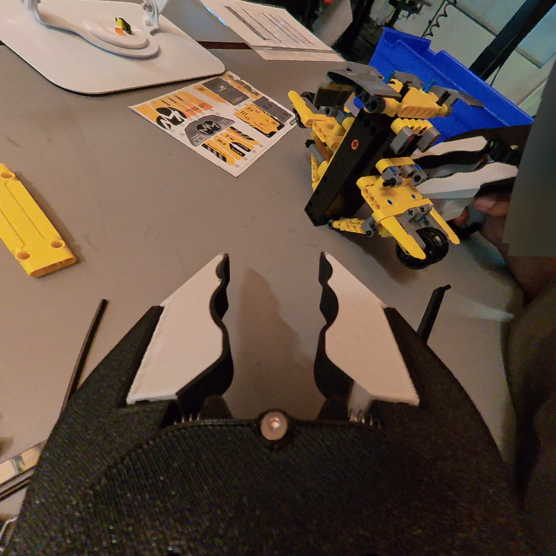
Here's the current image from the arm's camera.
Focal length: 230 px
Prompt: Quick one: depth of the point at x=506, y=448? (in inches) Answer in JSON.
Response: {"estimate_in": 7.6}

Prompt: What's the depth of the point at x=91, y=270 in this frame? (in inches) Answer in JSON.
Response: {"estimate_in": 6.0}

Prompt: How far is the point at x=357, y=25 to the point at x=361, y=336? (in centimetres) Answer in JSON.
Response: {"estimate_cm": 461.2}

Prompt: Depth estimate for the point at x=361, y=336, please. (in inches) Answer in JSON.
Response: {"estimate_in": 3.1}

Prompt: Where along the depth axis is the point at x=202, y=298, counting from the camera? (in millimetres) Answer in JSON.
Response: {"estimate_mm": 96}

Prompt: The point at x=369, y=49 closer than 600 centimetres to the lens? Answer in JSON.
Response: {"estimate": true}

